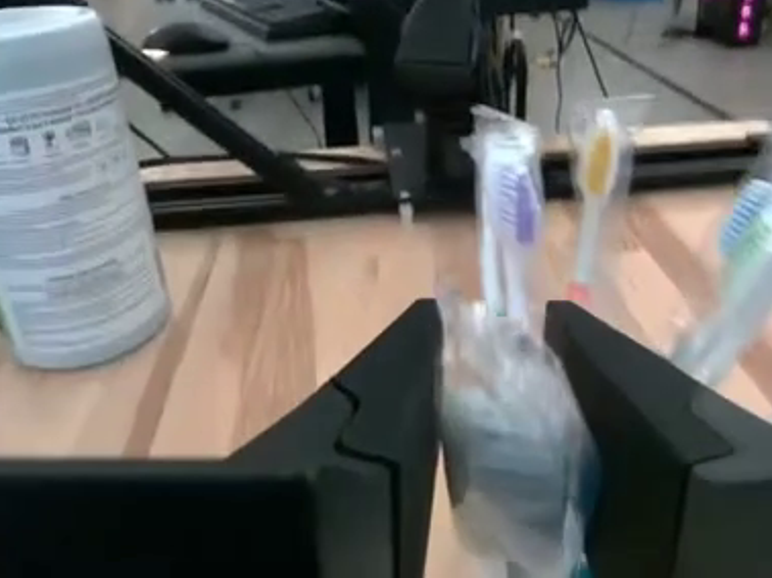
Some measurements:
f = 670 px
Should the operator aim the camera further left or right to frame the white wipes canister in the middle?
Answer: Left.
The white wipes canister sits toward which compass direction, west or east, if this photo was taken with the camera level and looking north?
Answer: West.
